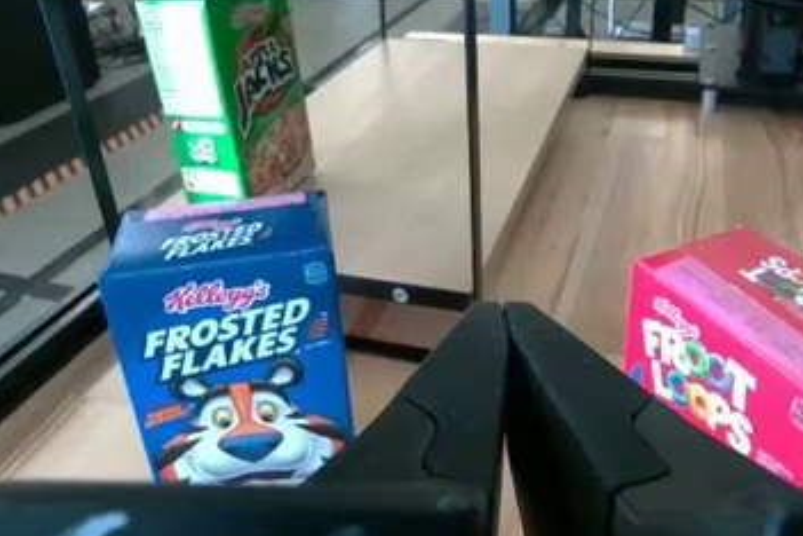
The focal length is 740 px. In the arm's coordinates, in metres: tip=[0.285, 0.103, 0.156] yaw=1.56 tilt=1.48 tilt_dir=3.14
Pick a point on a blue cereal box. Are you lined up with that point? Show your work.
Blue cereal box: pixel (220, 296)
Going straight down, the gripper lands: below the picture
Error right in the picture ~ -0.083 m
Error up in the picture ~ 0.106 m
Picture right, in the arm's axes = (cos(yaw), sin(yaw)) = (cos(1.56), sin(1.56)) = (0.011, 1.000)
Picture up, in the arm's axes = (-sin(yaw), cos(yaw)) = (-1.000, 0.011)
Move = error right * picture right + error up * picture up = -0.083 * (0.011, 1.000) + 0.106 * (-1.000, 0.011) = (-0.107, -0.082) m
New position = tip + move = (0.285, 0.103) + (-0.107, -0.082) = (0.178, 0.021) m
Length of the move = sqrt((-0.107)**2 + (-0.082)**2) = 0.135 m
Lined up (within 0.02 m)? 0.135 >= 0.02, so no
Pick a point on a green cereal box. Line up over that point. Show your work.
Green cereal box: pixel (216, 33)
Going straight down, the gripper lands: below the picture
Error right in the picture ~ -0.122 m
Error up in the picture ~ 0.271 m
Picture right, in the arm's axes = (cos(yaw), sin(yaw)) = (cos(1.56), sin(1.56)) = (0.011, 1.000)
Picture up, in the arm's axes = (-sin(yaw), cos(yaw)) = (-1.000, 0.011)
Move = error right * picture right + error up * picture up = -0.122 * (0.011, 1.000) + 0.271 * (-1.000, 0.011) = (-0.272, -0.119) m
New position = tip + move = (0.285, 0.103) + (-0.272, -0.119) = (0.013, -0.016) m
Length of the move = sqrt((-0.272)**2 + (-0.119)**2) = 0.297 m
Lined up before the move (within 0.02 m)? 0.297 >= 0.02, so no
